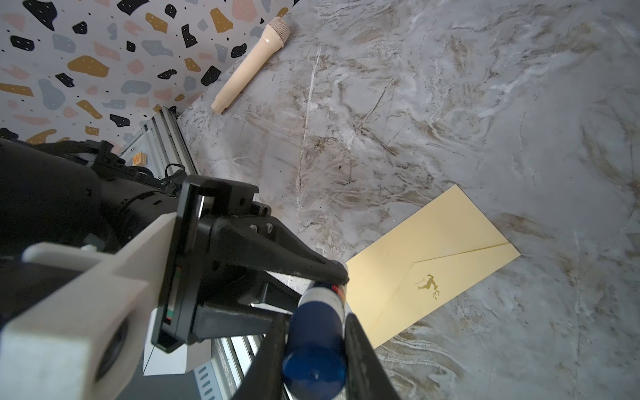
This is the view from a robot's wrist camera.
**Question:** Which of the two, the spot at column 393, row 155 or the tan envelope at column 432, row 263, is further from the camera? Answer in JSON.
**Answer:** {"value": "spot at column 393, row 155"}

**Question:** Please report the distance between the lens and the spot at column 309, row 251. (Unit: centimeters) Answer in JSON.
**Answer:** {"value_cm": 15.4}

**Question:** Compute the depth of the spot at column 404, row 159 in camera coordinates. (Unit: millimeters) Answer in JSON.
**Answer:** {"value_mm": 357}

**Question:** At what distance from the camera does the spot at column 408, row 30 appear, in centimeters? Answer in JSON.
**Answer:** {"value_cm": 41.4}

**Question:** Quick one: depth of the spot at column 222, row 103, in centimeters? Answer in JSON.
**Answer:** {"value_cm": 50.6}

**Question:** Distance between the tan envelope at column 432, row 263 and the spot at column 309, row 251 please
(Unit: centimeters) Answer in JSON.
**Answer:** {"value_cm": 23.0}

